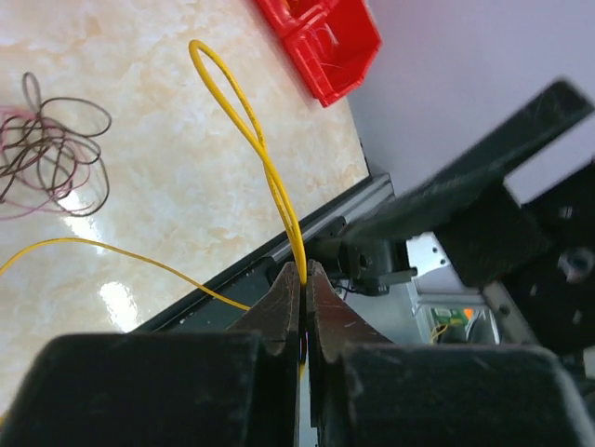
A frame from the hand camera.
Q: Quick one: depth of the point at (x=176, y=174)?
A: approximately 15.5 inches
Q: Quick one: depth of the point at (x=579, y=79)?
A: approximately 21.0 inches
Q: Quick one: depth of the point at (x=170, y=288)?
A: approximately 14.8 inches
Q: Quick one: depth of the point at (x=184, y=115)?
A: approximately 16.0 inches
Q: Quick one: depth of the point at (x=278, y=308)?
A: approximately 3.7 inches
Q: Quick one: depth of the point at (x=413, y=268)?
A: approximately 17.6 inches
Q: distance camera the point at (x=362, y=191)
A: approximately 27.0 inches
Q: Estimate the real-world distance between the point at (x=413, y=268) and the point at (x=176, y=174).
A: approximately 11.8 inches
